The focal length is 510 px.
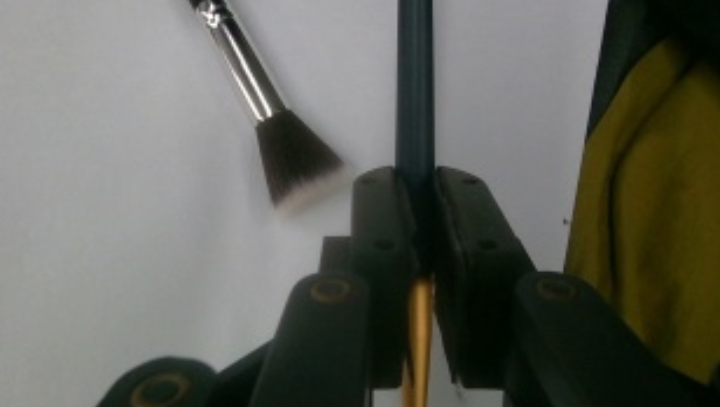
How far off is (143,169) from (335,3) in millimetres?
90

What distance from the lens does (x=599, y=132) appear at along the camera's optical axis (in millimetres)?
263

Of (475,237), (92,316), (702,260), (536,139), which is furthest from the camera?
(702,260)

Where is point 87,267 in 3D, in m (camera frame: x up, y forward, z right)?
(-0.021, 0.165, -0.088)

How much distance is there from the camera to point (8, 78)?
167 mm

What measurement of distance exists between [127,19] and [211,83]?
36 millimetres

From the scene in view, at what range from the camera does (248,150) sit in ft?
0.573

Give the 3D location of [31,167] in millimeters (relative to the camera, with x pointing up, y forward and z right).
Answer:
(12, 165, -107)

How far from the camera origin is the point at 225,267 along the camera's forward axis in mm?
170

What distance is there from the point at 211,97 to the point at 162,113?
17 millimetres

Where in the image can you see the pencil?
(414, 47)

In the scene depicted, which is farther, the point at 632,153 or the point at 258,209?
the point at 632,153

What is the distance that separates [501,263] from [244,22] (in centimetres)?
14.1

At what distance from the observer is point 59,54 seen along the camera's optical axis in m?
0.169

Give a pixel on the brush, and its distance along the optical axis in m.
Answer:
[234, 61], 0.168 m

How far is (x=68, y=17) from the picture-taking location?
0.171 meters

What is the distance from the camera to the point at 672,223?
0.793ft

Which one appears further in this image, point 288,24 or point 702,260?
point 702,260

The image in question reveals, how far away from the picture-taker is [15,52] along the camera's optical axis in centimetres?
16.8
